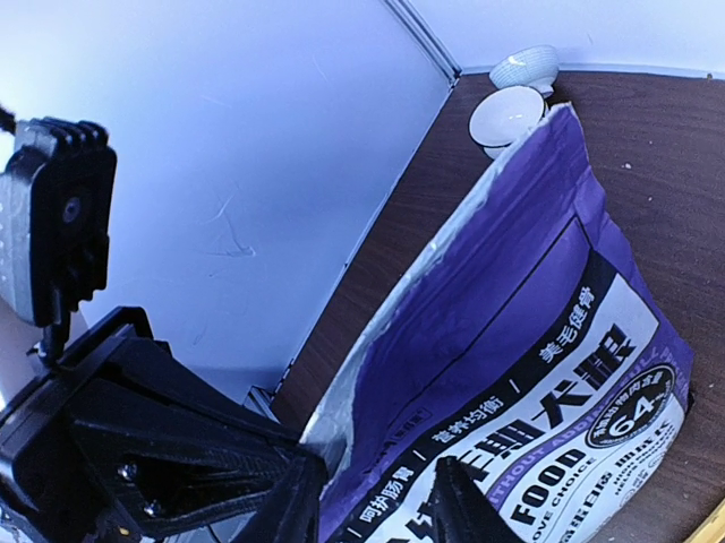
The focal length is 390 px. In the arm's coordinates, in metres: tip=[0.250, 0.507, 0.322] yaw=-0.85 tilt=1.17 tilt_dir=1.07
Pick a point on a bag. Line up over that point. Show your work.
Bag: pixel (522, 356)
Where the gripper would land: (514, 479)
Error right in the image ≈ 0.031 m
Error up in the image ≈ 0.041 m
Image right, in the arm's axes = (cos(yaw), sin(yaw)) = (cos(-0.85), sin(-0.85)) = (0.660, -0.751)
Image up, in the arm's axes = (-sin(yaw), cos(yaw)) = (0.751, 0.660)
Move = error right × image right + error up × image up = 0.031 × (0.660, -0.751) + 0.041 × (0.751, 0.660) = (0.051, 0.004) m
Goal = tip + move = (0.250, 0.507) + (0.051, 0.004) = (0.301, 0.511) m
Length of the move = √(0.051² + 0.004²) = 0.051 m
Already lined up (within 0.02 m)? 0.051 ≥ 0.02, so no
